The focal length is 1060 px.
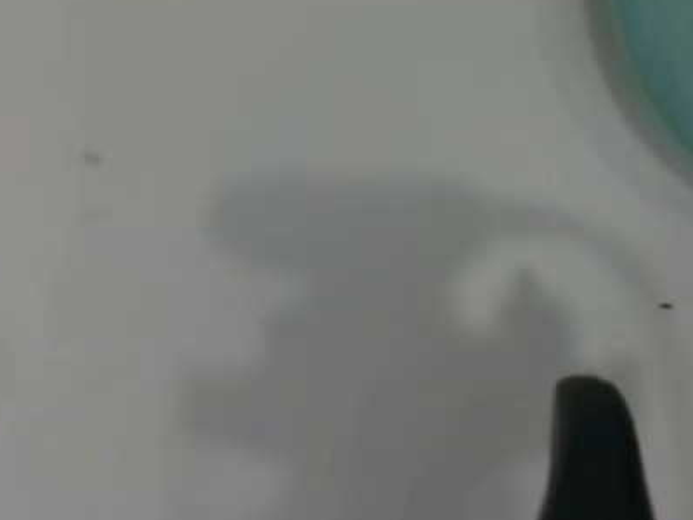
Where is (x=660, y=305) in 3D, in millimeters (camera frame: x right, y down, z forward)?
(112, 17, 373)

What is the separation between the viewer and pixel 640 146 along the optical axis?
37.2cm

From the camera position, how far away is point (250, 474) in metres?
0.379

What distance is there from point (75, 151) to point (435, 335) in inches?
5.59

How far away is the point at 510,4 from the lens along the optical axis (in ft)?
1.229

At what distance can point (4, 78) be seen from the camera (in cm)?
38.2

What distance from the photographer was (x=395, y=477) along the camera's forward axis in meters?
0.377

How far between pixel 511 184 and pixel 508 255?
0.026 m

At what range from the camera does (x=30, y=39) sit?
1.253 feet

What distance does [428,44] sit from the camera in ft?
1.234

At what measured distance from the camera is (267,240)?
1.242ft

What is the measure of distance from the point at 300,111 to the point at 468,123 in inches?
2.37

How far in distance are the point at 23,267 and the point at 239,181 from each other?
0.263 ft

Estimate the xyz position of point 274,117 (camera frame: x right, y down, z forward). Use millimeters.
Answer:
(-26, -51, 378)

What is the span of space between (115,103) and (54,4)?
0.041 m

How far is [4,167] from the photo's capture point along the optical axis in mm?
382

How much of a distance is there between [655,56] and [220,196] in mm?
162

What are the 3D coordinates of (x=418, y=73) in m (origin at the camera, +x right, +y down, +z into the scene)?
(0.026, -0.067, 0.376)
